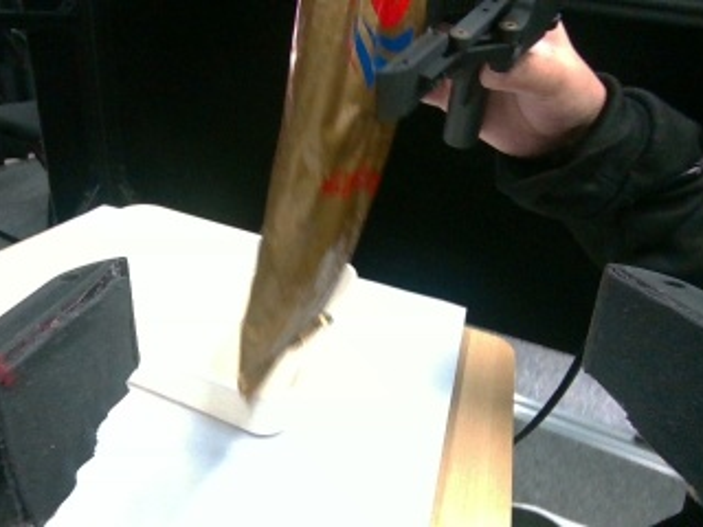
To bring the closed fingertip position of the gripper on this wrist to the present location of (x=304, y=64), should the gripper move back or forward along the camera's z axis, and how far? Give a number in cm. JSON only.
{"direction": "forward", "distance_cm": 3.2}

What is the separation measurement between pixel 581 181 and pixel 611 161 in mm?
21

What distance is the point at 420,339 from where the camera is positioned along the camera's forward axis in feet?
1.631

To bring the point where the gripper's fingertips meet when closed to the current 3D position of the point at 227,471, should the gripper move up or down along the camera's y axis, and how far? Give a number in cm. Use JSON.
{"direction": "down", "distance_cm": 13.5}

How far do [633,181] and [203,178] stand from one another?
1.290m

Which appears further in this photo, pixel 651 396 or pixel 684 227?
pixel 684 227

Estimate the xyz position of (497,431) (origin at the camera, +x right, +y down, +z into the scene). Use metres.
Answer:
(0.127, 0.148, 0.429)

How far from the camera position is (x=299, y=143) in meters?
0.154

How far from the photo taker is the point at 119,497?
0.290m

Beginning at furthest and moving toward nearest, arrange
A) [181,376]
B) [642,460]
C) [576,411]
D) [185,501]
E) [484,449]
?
[576,411]
[642,460]
[484,449]
[181,376]
[185,501]

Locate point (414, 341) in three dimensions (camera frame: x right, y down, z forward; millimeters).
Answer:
(62, 79, 490)

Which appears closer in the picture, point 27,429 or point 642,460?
point 27,429

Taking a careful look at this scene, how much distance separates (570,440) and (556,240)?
0.535 m

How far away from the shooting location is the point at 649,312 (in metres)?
0.080

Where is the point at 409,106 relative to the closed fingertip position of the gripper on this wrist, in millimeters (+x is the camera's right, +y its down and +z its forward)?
(23, -74, 89)

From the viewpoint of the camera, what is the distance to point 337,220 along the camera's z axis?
19.3 cm

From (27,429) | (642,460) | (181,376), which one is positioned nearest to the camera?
(27,429)

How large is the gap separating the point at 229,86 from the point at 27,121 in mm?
770

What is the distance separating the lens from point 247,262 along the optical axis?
442mm

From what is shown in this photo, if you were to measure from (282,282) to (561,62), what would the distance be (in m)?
0.204

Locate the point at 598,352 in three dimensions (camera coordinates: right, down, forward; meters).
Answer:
(0.046, 0.017, 0.092)

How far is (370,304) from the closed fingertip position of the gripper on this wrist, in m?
0.427

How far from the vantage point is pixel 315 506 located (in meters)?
0.312

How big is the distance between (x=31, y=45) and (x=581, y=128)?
4.744 feet

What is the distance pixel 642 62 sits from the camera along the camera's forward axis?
3.293 ft

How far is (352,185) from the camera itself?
0.639 feet
